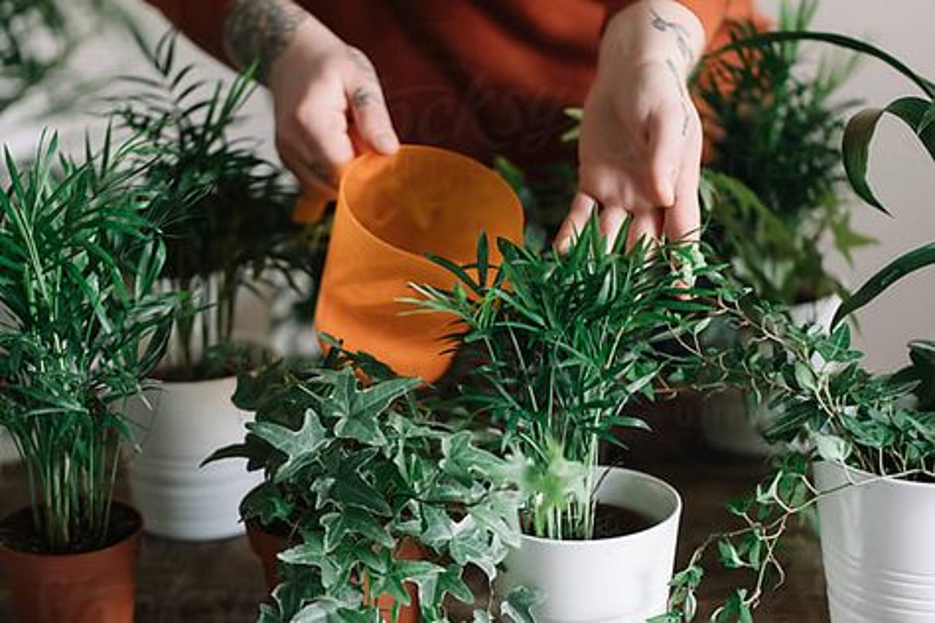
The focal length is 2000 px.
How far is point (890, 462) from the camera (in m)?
1.32
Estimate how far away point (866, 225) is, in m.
1.59
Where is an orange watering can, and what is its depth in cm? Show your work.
Position in the image: (401, 247)
Opposite edges: (359, 349), (452, 152)
Size in the image = sqrt((452 - 359)^2 + (349 - 152)^2) = 218 px
True size: about 15.5 cm
Depth = focal length * true size / size in the image = 2000 * 15.5 / 218 = 142.2 cm
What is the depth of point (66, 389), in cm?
129.1
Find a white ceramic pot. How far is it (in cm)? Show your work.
Position in the image: (182, 458)
Opposite edges: (186, 383), (192, 539)
Size in the image = sqrt((192 - 186)^2 + (539 - 383)^2) = 156 px
True size: about 11.9 cm
Depth = focal length * true size / size in the image = 2000 * 11.9 / 156 = 152.6 cm
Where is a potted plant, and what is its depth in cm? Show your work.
Position in the image: (217, 278)
Opposite edges: (174, 38), (198, 535)
Size in the image = sqrt((198 - 174)^2 + (535 - 38)^2) = 498 px
True size: about 38.9 cm
Depth = focal length * true size / size in the image = 2000 * 38.9 / 498 = 156.2 cm
